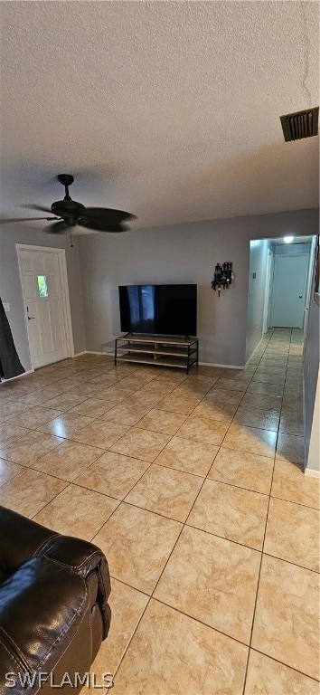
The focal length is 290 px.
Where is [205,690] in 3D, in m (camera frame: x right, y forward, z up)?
(0.16, 1.04, -1.23)

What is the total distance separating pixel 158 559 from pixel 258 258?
15.2 feet

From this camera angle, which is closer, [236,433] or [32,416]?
[236,433]

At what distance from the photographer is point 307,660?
3.68 ft

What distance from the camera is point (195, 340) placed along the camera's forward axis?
4582 mm

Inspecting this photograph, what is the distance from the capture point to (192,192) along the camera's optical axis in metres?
2.98

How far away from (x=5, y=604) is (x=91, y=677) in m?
0.70

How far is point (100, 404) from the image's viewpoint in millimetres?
3408

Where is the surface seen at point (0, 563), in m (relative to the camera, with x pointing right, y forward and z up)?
(-0.53, 0.96, -0.71)

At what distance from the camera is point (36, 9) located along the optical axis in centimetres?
97

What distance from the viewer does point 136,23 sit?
103 centimetres

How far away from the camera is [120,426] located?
288 cm

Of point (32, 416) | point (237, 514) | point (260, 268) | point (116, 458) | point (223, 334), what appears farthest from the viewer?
point (260, 268)

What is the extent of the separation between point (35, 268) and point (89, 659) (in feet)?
15.8

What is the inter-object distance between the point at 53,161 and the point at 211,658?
116 inches

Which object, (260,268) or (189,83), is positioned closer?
(189,83)

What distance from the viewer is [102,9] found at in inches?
38.4

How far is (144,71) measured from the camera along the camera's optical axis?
1265mm

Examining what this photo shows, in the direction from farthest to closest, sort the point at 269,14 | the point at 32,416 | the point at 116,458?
the point at 32,416 > the point at 116,458 > the point at 269,14

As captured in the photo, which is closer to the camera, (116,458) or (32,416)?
(116,458)

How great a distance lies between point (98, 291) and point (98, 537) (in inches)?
173

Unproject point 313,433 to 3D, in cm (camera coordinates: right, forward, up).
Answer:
(107, 203, -60)

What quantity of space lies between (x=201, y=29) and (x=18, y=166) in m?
1.72
